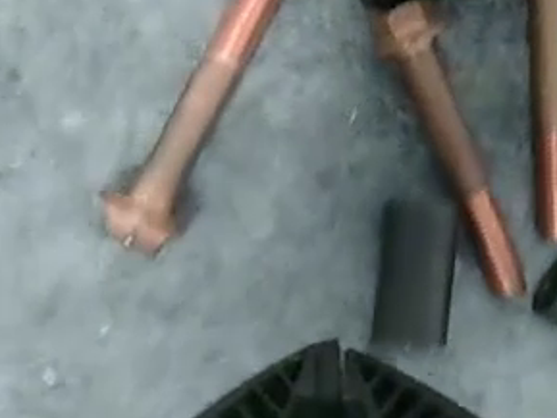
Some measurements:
In this image, the depth of point column 540, row 76 is roughly 17.6 centimeters.
A straight line from the bare sleeve at column 415, row 268 to the outer bolt at column 552, row 78 would be 4.9 centimeters long.
The picture puts the bare sleeve at column 415, row 268 at a depth of 17.7 centimeters.
Measured from the camera, point column 359, row 41 is 17.5 centimeters away.
